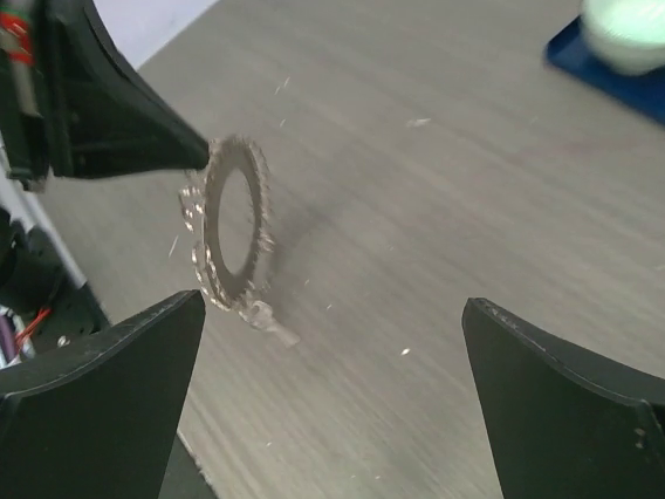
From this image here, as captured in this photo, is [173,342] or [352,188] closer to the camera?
[173,342]

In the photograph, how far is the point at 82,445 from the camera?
3.23 inches

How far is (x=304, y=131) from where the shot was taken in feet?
1.692

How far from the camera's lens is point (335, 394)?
374 mm

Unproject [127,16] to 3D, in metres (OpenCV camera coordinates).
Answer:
(-0.304, -0.344, 0.677)

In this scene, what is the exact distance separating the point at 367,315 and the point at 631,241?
0.720ft

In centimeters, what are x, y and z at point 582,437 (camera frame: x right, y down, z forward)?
(4.3, 3.2, 7.7)

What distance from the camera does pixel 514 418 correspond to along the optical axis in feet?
0.348

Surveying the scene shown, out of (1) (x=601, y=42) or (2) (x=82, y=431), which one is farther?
(1) (x=601, y=42)

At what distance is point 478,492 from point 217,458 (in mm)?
208

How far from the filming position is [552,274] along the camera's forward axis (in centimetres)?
36.3

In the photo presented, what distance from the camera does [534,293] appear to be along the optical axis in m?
0.361

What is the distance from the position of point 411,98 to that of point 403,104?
0.036 ft

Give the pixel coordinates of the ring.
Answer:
[234, 220]

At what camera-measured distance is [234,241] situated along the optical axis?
0.476m

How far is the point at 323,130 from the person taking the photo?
0.508 m

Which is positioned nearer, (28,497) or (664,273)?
(28,497)

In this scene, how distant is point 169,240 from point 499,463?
45.2 centimetres
